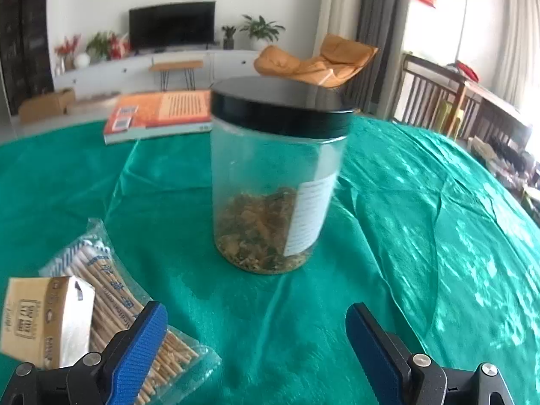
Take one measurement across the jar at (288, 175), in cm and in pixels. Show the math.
True span ≈ 7.4 cm
Opposite edges: (212, 175), (337, 175)
Span in pixels = 337 − 212 = 125 px
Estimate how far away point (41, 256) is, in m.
0.17
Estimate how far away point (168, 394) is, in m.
0.12
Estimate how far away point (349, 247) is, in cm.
20.2
